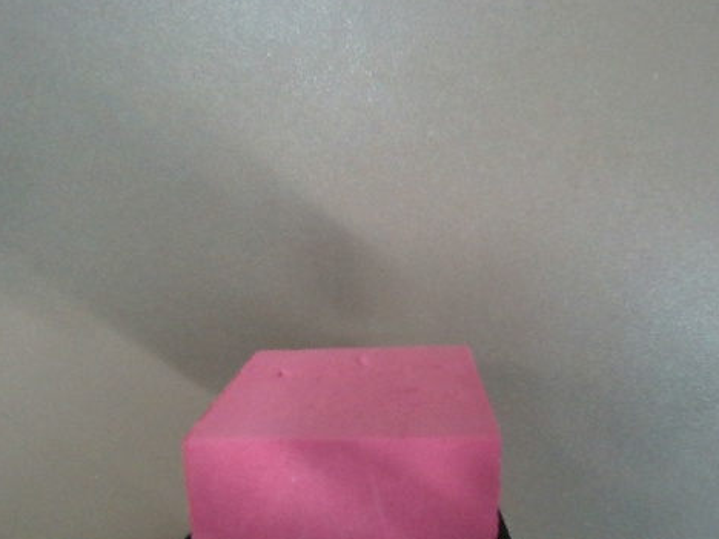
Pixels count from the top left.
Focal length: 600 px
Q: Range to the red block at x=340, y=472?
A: roughly 10.9 cm
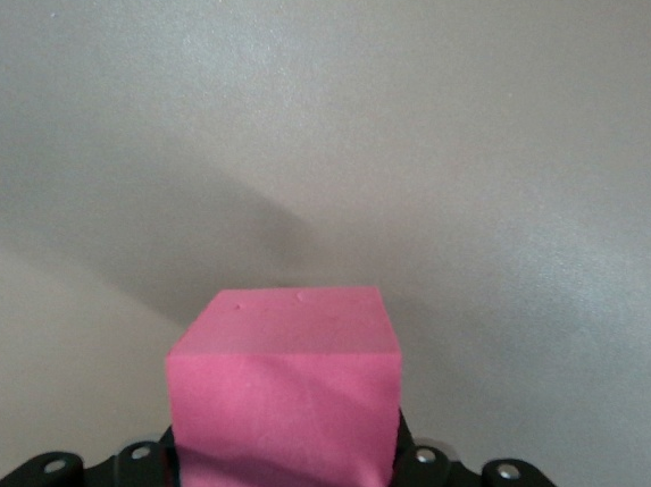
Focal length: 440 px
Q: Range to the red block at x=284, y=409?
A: roughly 11.2 cm
